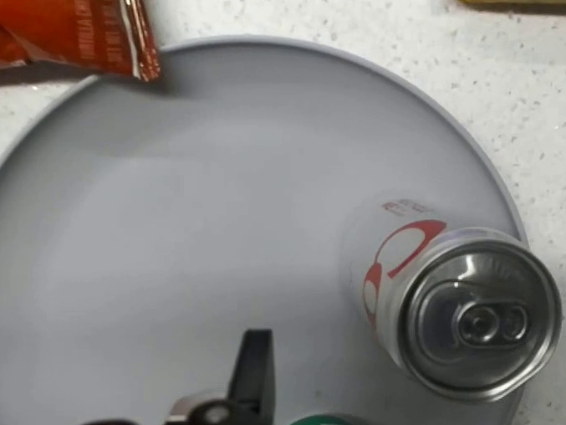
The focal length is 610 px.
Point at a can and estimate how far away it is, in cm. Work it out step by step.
Pixel: (453, 291)
Edges: (407, 372), (483, 224)
Apparent size = sqrt((483 - 407)^2 + (372 - 224)^2) = 166 px
True size: about 5.3 cm
Distance from the camera = focal length * true size / apparent size = 610 * 5.3 / 166 = 19.5 cm
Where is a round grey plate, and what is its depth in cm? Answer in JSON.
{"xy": [174, 193], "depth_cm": 27.5}
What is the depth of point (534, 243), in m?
0.302
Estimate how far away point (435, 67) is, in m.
0.276
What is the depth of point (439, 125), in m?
0.278
